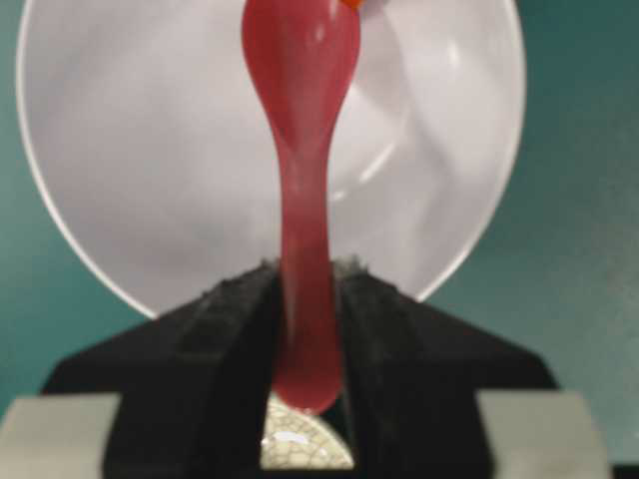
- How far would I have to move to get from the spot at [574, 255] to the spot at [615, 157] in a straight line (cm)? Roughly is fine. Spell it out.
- Four centimetres.
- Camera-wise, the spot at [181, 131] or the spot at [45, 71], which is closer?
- The spot at [45, 71].
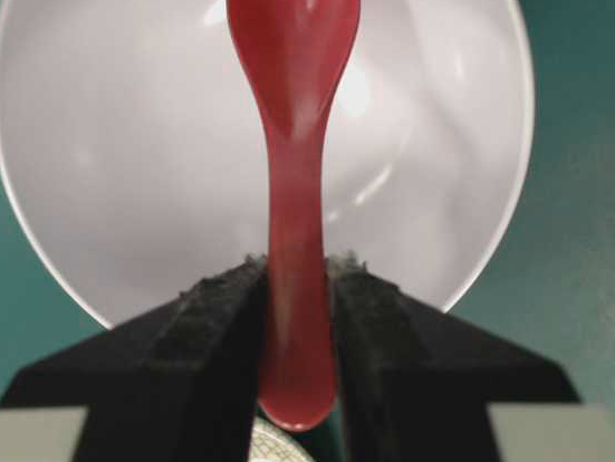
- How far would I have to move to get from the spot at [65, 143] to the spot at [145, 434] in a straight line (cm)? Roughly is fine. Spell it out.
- Nineteen centimetres.
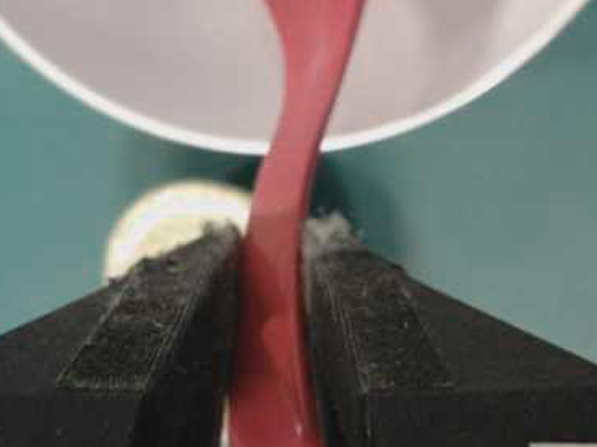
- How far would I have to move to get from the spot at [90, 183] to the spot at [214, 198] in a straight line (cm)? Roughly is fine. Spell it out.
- Five centimetres.
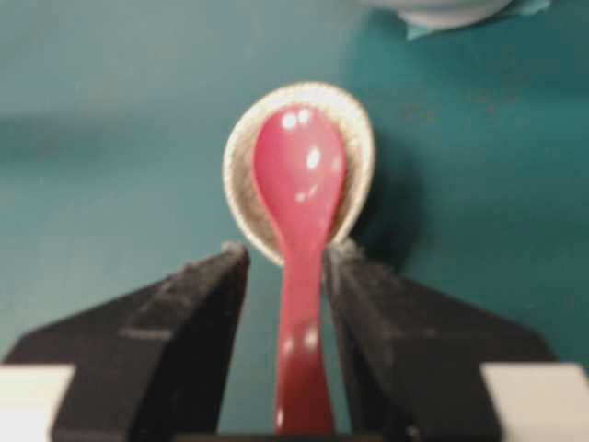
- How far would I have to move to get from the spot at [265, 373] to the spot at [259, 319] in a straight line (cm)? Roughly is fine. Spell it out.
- Two centimetres.
